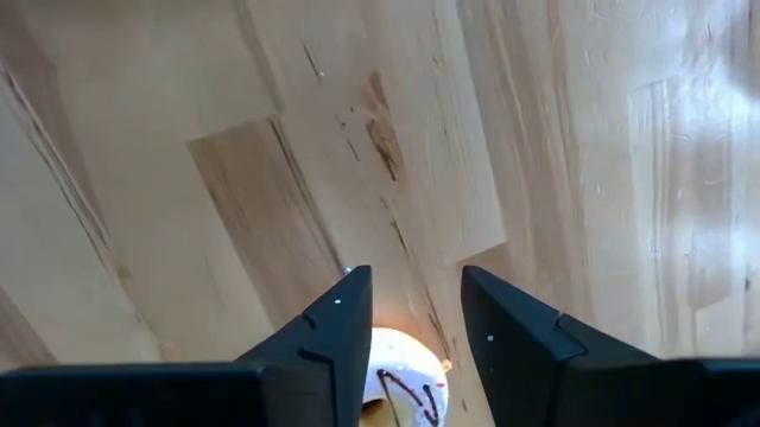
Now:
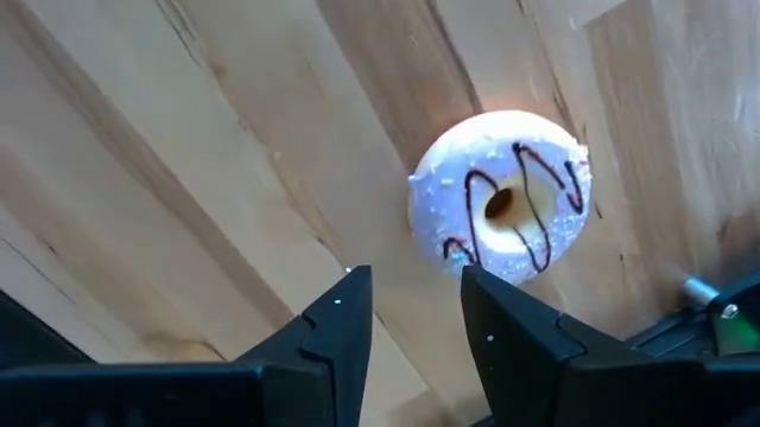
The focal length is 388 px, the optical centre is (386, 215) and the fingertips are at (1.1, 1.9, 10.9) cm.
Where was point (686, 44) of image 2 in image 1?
[537, 281]
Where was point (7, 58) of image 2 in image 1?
out of view
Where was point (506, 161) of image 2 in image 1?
[373, 380]
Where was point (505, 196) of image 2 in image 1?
[372, 404]
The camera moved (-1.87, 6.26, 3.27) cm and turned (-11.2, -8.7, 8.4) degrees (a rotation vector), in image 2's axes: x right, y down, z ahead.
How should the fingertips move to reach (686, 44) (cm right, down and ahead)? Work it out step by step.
Match in image 1: (537, 281)
Lens distortion: small
Without the rotation = (537, 281) rotated by (11.2, 8.7, -8.4) degrees = (611, 178)
Disparity in y = 178 - 44 = 134 px
Pixels from centre = 178 - 215 = -37 px
Depth = (focal length * move down - pixels from centre * move ahead) / disparity = (388 * 6.26 - (-37) * 3.27) / 134 = (2428.88 - (-120.99)) / 134 = 2549.87 / 134 = 19.0 cm
Right of the camera ~ 14.9 cm
Down from the camera ~ -8.5 cm
From the fingertips = (right, down, depth) - fingertips = (14.9, -8.5, 19.0) - (1.1, 1.9, 10.9) = (13.8, -10.4, 8.1) cm
Would the fingertips close on that exact spot? no
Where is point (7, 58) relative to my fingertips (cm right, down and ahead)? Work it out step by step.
Match in image 1: out of view, so can't triangulate
Depth ~ 13.8 cm
Right of the camera = (x - centre x) * depth / focal length = (7 - 386) * 13.8 / 388 = -13.5 cm
Down from the camera = (y - centre y) * depth / focal length = (58 - 215) * 13.8 / 388 = -5.6 cm
From the fingertips = (right, down, depth) - fingertips = (-13.5, -5.6, 13.8) - (1.1, 1.9, 10.9) = (-14.6, -7.5, 2.9) cm
Would the fingertips close on that exact spot? no
